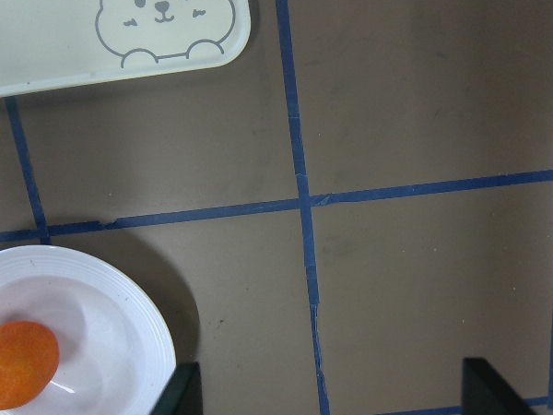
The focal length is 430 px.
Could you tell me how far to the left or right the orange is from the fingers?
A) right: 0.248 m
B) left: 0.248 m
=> B)
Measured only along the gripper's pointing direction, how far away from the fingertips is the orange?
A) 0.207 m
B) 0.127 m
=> A)
